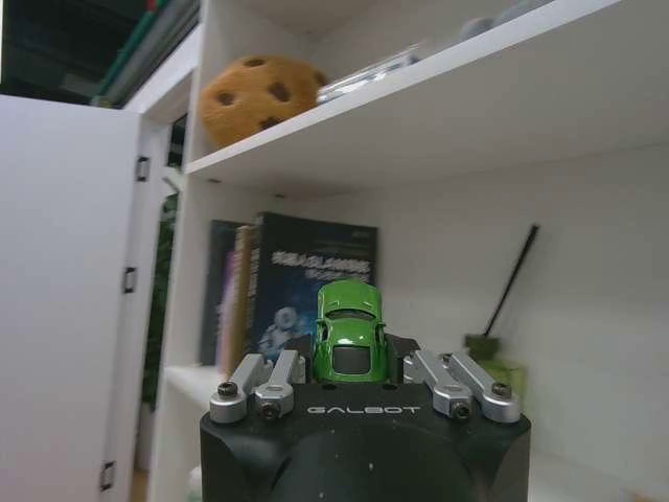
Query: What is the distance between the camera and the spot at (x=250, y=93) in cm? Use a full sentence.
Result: From the viewpoint of this photo, the spot at (x=250, y=93) is 25 cm away.
